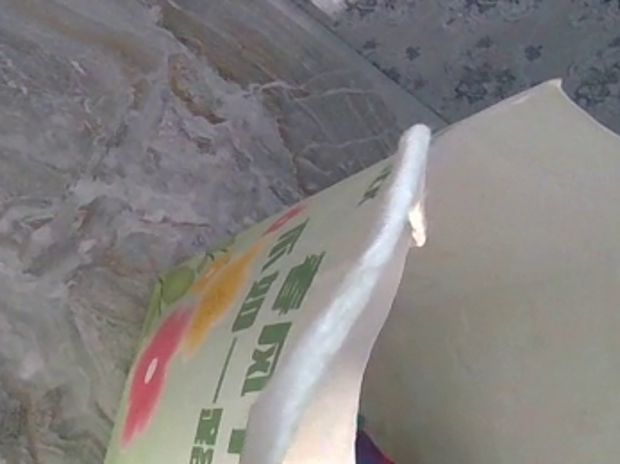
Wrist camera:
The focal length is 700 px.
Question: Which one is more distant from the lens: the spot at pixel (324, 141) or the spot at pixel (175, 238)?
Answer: The spot at pixel (324, 141).

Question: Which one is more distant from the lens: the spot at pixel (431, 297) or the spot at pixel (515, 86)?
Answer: The spot at pixel (515, 86).

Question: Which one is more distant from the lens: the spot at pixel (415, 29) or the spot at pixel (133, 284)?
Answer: The spot at pixel (415, 29).

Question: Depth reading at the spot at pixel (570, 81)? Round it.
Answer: 56 cm.

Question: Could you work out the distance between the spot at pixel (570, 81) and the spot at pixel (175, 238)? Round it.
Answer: 33 cm.

